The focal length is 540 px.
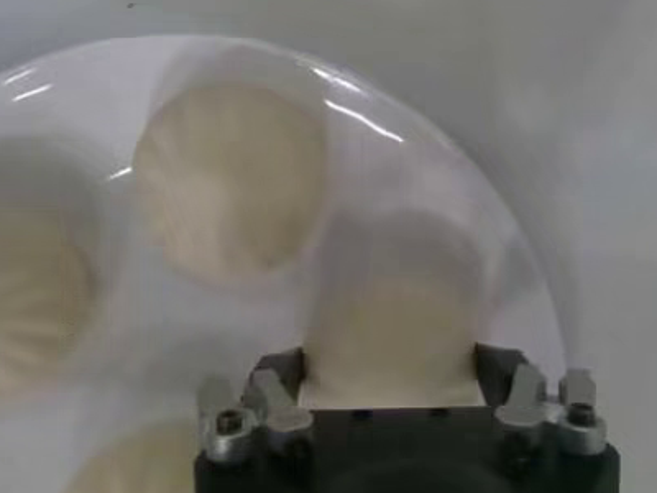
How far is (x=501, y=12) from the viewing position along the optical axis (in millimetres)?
267

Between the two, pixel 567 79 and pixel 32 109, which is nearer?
pixel 32 109

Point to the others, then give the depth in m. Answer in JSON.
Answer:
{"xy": [232, 179], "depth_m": 0.221}

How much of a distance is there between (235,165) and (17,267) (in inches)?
3.45

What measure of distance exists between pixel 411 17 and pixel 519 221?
0.114 m

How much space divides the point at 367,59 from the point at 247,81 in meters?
0.063

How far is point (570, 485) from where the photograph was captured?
136 mm

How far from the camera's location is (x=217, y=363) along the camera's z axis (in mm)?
246

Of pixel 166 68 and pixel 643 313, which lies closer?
pixel 166 68

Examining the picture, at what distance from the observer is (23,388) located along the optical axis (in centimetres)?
21.2

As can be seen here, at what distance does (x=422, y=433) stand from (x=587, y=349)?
14.3cm

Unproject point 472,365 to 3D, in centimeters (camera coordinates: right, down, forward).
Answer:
(6.3, 5.1, 23.0)

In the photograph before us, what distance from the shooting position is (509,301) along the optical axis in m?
0.238

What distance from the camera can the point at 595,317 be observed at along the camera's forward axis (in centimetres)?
25.8

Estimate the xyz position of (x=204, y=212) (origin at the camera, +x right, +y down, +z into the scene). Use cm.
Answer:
(-4.9, -1.4, 22.3)

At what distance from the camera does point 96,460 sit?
234 millimetres

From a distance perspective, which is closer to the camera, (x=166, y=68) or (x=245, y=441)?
(x=245, y=441)

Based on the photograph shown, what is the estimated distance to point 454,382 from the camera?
22.8 centimetres
